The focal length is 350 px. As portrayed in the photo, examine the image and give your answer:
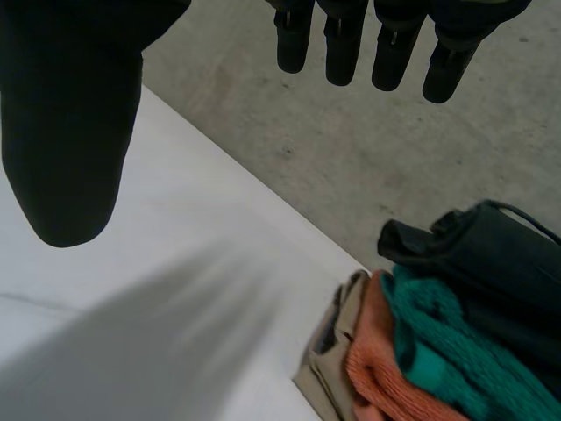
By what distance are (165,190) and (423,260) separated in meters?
0.26

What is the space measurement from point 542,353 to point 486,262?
0.06 metres

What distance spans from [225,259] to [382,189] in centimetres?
38.3

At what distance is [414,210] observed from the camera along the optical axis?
0.61 m

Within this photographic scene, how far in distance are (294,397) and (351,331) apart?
70 mm

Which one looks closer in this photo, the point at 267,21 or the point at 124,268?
the point at 124,268

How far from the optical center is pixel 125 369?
6.98 inches

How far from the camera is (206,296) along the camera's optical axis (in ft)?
0.88

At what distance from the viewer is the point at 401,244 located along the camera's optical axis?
0.32 m

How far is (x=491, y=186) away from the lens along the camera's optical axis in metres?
0.58

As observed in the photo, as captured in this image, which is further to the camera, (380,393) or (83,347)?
(380,393)

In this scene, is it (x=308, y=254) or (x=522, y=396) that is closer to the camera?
(x=522, y=396)

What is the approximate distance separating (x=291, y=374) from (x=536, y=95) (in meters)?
0.58

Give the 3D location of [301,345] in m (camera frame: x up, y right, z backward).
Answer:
(-0.118, 0.020, -0.296)

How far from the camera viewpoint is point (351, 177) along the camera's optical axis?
0.63m

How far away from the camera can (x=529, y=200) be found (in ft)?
1.87

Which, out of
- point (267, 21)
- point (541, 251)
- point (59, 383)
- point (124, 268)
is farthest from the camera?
point (267, 21)

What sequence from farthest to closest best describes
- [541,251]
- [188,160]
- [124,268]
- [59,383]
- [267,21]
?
[267,21], [188,160], [124,268], [541,251], [59,383]

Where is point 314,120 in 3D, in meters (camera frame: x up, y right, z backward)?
(0.158, 0.067, -0.627)

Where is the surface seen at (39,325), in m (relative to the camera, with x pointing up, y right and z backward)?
(-0.058, -0.117, -0.167)

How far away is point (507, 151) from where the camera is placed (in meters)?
0.56

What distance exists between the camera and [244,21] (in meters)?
0.62

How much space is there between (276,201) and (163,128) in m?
0.23
